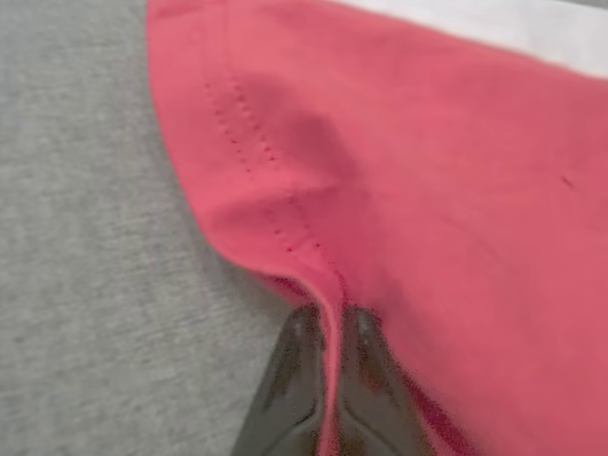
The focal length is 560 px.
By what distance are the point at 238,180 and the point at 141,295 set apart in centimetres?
2.9

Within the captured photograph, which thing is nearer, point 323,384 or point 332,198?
point 323,384

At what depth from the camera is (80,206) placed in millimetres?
108

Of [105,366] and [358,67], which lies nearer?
[105,366]

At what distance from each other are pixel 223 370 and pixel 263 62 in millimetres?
65

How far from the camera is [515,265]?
10.1 centimetres

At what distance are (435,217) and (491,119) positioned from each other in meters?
0.041

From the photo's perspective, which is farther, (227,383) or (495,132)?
(495,132)

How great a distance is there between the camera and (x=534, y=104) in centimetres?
13.3

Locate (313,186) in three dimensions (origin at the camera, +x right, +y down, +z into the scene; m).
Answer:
(0.002, -0.008, 0.109)

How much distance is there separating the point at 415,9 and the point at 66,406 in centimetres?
11.8

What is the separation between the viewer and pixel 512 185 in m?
0.120

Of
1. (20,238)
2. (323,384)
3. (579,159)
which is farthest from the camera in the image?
(579,159)

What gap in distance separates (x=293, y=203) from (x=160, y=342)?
35 mm

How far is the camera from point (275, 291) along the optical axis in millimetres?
105

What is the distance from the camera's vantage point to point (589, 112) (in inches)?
5.31

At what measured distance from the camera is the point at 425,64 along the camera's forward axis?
0.134 meters

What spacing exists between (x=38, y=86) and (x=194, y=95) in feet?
0.113

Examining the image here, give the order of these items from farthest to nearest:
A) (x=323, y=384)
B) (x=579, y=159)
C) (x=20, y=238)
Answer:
(x=579, y=159) → (x=20, y=238) → (x=323, y=384)

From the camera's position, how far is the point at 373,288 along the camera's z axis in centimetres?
9.8

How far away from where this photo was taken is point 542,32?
0.481ft

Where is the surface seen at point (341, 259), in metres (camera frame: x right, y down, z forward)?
(0.007, 0.006, 0.103)

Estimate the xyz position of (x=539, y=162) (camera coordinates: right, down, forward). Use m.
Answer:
(0.053, -0.015, 0.126)
